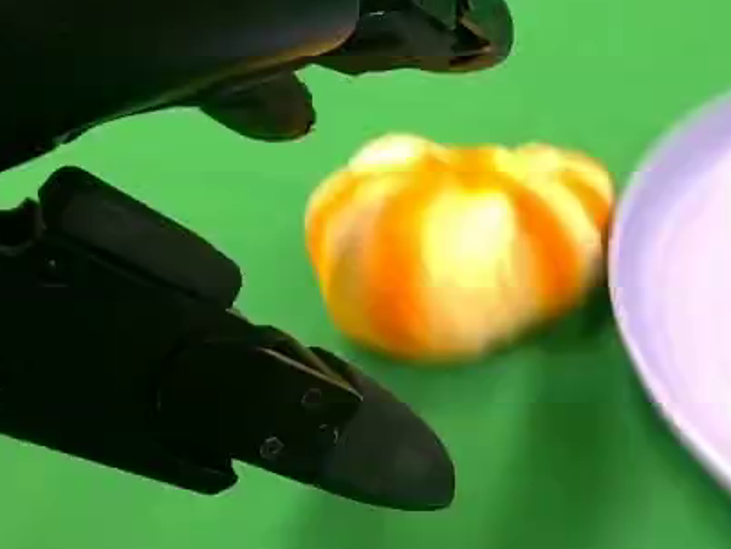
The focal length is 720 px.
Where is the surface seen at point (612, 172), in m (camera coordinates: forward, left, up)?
(0.287, -0.101, 0.042)

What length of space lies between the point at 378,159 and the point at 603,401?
108 millimetres

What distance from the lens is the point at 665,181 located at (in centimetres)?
24.8

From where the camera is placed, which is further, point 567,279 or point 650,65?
point 650,65

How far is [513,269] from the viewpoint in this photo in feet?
0.727

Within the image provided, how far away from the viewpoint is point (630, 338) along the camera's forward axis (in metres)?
0.206

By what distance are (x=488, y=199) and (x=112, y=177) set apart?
0.801 ft

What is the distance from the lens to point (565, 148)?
0.305 m

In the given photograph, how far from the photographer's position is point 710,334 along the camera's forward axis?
0.719 ft

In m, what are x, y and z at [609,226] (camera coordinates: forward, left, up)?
(0.240, -0.083, 0.016)

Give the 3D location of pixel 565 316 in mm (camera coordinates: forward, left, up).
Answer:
(244, -68, -14)

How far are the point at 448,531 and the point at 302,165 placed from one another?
200 millimetres

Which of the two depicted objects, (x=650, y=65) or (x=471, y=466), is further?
(x=650, y=65)

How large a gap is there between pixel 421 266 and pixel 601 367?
6.8 centimetres

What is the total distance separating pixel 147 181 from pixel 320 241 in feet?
0.542

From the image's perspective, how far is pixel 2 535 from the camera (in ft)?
0.800

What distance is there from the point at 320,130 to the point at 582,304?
0.587ft

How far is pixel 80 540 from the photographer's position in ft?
0.771

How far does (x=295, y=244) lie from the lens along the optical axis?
0.309 meters

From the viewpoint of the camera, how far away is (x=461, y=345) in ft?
0.738

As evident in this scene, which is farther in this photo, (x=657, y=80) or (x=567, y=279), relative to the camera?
(x=657, y=80)
